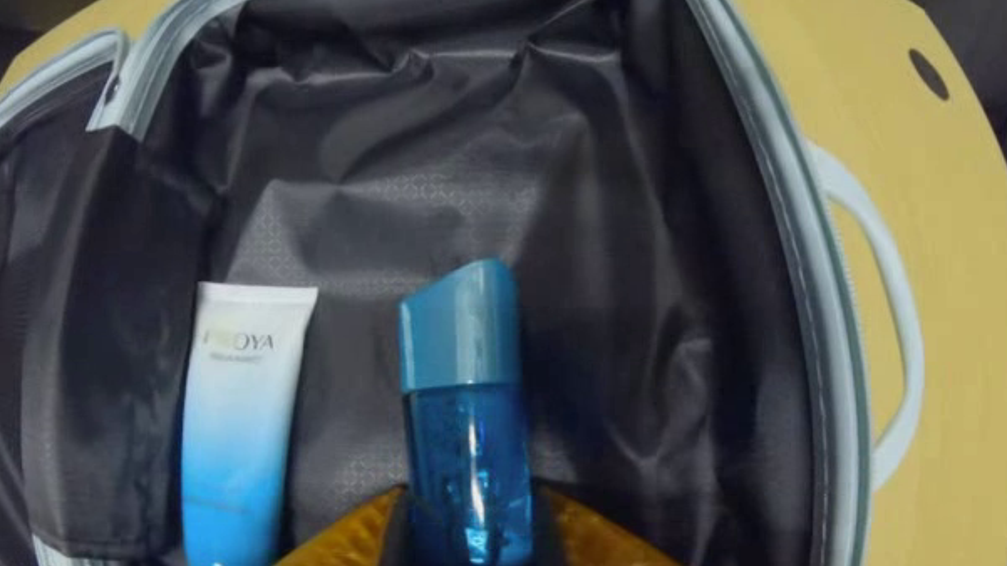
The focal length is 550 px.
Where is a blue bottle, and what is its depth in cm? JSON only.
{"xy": [473, 533], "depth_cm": 12.2}
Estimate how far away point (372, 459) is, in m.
0.180
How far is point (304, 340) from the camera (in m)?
0.192
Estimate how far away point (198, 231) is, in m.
0.196
